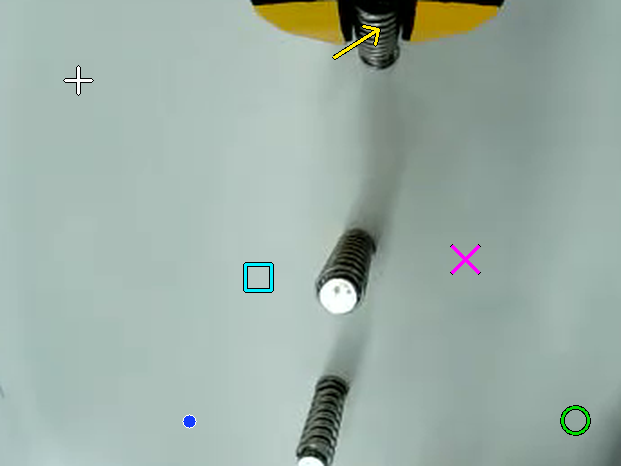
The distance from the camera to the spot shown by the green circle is 0.163 meters.
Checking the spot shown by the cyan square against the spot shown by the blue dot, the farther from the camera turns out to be the spot shown by the blue dot.
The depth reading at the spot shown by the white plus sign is 0.183 meters.
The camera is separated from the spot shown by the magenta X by 0.158 meters.
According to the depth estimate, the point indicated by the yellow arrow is 0.101 meters from the camera.
